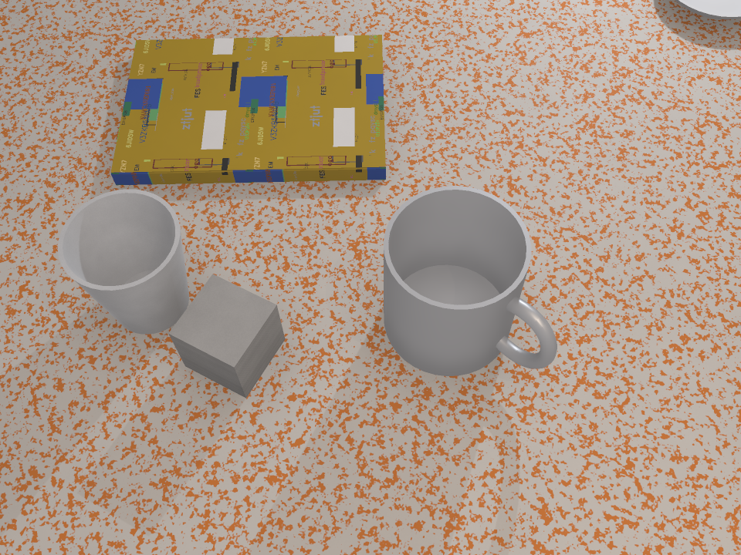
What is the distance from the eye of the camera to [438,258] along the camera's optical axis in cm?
57.1

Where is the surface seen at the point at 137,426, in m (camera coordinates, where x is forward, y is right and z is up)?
(0.525, -0.152, -0.097)

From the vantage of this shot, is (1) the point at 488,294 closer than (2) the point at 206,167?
Yes

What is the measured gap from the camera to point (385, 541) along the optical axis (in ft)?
1.59

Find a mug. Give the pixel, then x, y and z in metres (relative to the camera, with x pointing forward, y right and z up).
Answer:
(458, 268), at (0.577, 0.063, 0.006)

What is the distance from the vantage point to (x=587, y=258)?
0.58 metres

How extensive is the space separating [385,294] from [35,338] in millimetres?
247

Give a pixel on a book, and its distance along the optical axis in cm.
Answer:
[253,111], 64.3 cm

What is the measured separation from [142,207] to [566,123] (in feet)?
1.11

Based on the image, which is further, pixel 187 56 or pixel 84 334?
pixel 187 56

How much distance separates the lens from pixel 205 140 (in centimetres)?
62.9

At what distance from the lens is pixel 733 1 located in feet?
2.34

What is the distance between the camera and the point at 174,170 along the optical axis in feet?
2.01

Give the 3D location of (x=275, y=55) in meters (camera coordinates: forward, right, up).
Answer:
(0.675, -0.079, 0.186)

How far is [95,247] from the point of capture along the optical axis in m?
0.54

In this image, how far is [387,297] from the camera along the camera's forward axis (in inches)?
20.07

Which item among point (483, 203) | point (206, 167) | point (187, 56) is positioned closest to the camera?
point (483, 203)

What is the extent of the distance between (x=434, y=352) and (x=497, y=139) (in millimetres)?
213

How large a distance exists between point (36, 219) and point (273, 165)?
18.4 cm
